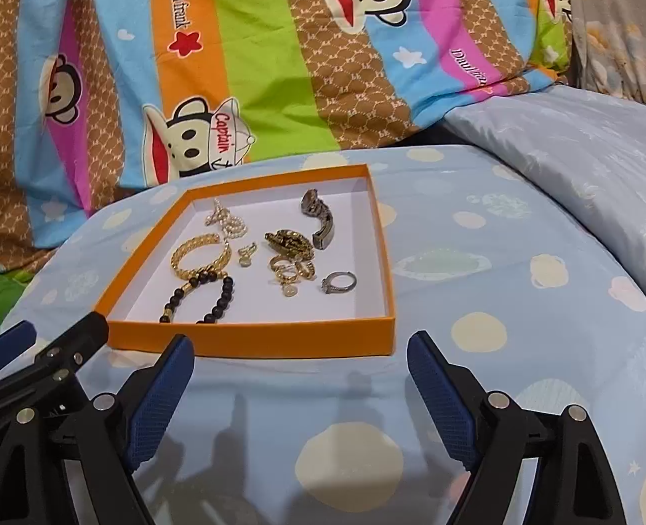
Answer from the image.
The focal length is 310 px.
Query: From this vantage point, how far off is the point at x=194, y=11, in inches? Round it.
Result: about 17 in
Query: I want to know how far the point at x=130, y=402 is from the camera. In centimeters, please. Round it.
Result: about 6 cm
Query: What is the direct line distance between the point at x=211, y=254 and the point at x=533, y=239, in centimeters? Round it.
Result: about 28 cm
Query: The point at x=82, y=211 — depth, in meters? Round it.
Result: about 0.52 m
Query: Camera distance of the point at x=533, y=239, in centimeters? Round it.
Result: about 22 cm
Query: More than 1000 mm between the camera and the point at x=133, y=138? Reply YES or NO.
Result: NO
